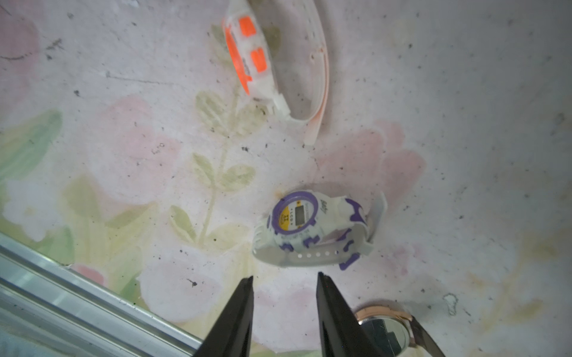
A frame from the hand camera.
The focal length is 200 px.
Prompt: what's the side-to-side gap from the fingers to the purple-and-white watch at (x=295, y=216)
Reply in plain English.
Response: 0.6 centimeters right, more or less.

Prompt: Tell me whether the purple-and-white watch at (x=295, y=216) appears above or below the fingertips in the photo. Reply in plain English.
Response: The purple-and-white watch at (x=295, y=216) appears above the fingertips in the photo.

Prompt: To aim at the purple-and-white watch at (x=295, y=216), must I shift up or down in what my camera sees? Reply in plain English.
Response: Up.

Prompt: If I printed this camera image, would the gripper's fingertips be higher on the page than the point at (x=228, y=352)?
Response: Yes.

